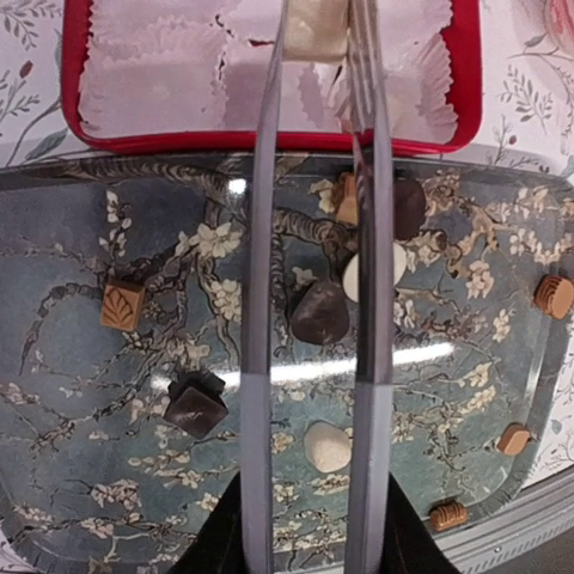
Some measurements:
| fingertips to the red box at (462, 36) along approach axis | 6 inches. |
| the red box at (462, 36) left/right of gripper | Right. |
